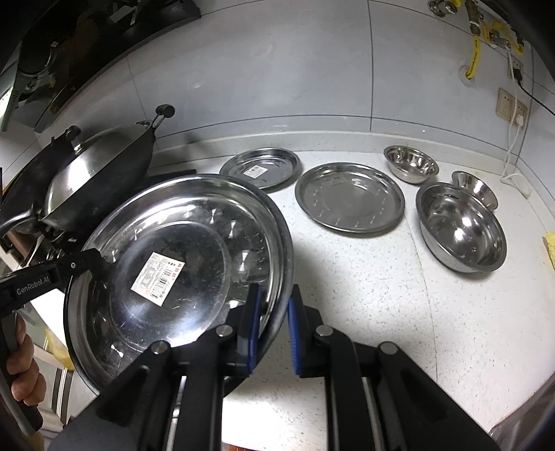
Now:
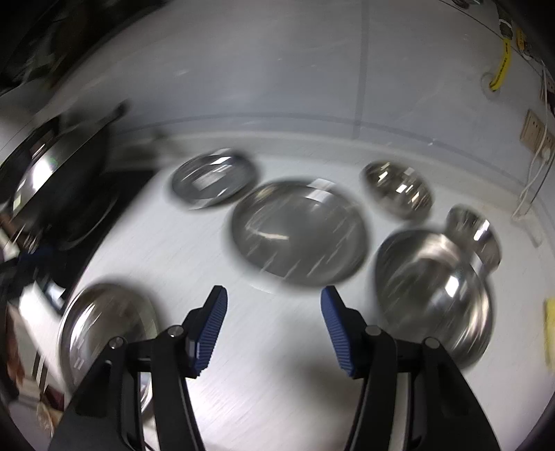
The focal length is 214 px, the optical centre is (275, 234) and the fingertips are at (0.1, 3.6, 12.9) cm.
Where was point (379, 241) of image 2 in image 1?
[408, 200]
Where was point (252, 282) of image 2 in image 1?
[330, 235]
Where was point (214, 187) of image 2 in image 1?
[266, 175]
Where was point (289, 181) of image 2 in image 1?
[330, 166]
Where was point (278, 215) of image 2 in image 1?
[332, 189]
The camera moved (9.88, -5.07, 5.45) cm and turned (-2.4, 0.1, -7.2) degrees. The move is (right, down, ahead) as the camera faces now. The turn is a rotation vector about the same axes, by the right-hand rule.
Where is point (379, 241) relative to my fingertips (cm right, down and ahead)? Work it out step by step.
Match in image 1: (408, 200)
Lens distortion: too large to triangulate
Estimated depth ≈ 25.6 cm
Right of the camera ≈ 13.7 cm
Down from the camera ≈ 1.0 cm
From the fingertips = (right, down, depth) − fingertips = (13.7, 1.0, 25.6) − (0.1, 3.6, 12.9) = (13.6, -2.6, 12.7) cm
If I closed now, would that point be between the fingertips? no
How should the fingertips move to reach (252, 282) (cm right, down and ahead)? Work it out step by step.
Match in image 1: (330, 235)
Lens distortion: small
With the camera's turn undone = (330, 235) rotated by (2.4, -0.1, 7.2) degrees = (330, 233)
Disparity in x = 330 − 252 = 78 px
Pixels from centre = 330 − 275 = 55 px
Depth = (focal length × move right − pixels from centre × move ahead) / disparity = (214 × 9.88 − 55 × 5.45) / 78 = (2114.32 − 299.75) / 78 = 1814.57 / 78 = 23.3 cm
Right of the camera ≈ -2.6 cm
Down from the camera ≈ 5.4 cm
From the fingertips = (right, down, depth) − fingertips = (-2.6, 5.4, 23.3) − (0.1, 3.6, 12.9) = (-2.7, 1.8, 10.4) cm
If I closed now, would that point be between the fingertips? no
